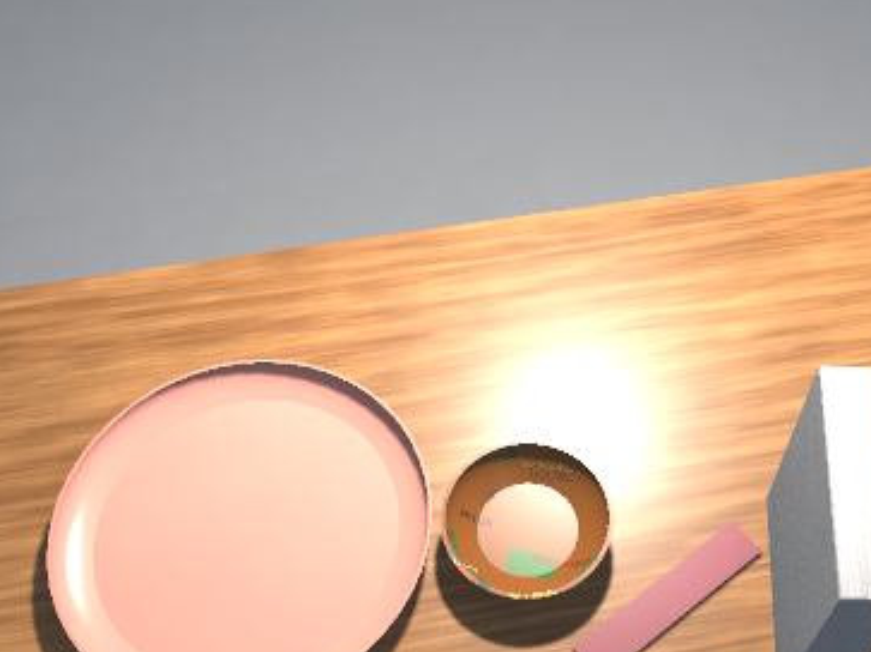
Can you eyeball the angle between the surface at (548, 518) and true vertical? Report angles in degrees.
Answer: 90 degrees.
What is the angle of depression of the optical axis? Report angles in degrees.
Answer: 56 degrees.
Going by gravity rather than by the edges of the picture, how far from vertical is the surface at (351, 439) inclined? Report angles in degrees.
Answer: 88 degrees.
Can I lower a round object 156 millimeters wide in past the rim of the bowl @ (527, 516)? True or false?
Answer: False.
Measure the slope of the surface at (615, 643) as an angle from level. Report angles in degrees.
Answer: 0 degrees.
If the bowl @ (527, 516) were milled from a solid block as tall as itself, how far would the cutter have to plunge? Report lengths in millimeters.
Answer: 19 millimeters.
